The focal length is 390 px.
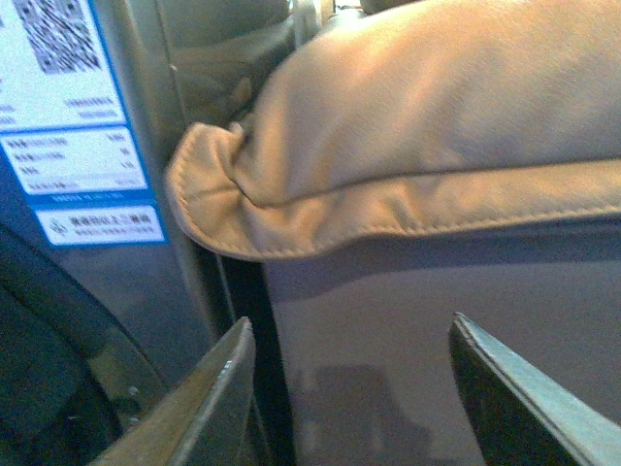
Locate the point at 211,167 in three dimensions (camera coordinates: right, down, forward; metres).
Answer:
(-0.044, -0.031, 0.169)

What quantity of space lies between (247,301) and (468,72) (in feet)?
0.604

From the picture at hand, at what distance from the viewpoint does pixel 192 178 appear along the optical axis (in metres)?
0.163

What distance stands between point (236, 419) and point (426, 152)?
13.8cm

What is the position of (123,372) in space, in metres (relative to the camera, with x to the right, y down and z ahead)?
(-0.127, 0.091, 0.260)

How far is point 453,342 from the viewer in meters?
0.095

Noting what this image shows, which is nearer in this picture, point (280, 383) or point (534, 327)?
point (534, 327)

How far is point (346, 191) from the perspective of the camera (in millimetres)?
179

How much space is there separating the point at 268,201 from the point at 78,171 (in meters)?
0.089

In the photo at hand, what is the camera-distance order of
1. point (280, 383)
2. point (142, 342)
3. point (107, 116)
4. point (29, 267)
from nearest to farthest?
point (107, 116) < point (29, 267) < point (142, 342) < point (280, 383)

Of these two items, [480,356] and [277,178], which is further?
[277,178]

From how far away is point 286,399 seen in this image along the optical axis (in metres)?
0.304

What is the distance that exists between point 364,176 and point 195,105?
0.096 m

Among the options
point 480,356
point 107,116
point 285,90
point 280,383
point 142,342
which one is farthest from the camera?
point 280,383

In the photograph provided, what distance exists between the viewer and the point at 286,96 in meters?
0.185

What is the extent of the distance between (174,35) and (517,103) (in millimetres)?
159

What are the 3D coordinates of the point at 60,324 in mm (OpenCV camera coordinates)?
(-156, 54, 238)

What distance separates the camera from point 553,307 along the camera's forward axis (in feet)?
0.765

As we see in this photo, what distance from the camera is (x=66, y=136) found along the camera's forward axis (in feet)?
0.556

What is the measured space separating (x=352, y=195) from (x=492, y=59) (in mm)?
85

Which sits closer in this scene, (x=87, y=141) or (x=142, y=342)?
(x=87, y=141)

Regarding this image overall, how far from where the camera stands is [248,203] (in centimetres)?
17.4

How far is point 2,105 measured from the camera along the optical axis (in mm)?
164
